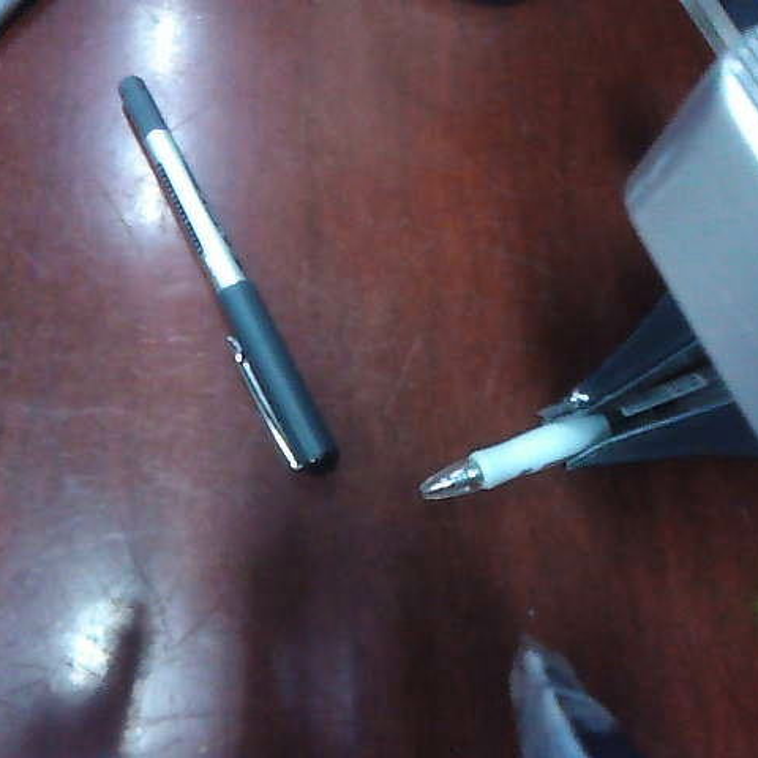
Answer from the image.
You're trying to reach the black marker at x=228, y=277. Move left or right?
Left.
What's the depth to the black marker at x=228, y=277?
20.8 centimetres.
In the gripper frame, where vertically is the black marker at x=228, y=277 compared with the gripper's line of pointing?
0.5 centimetres up.
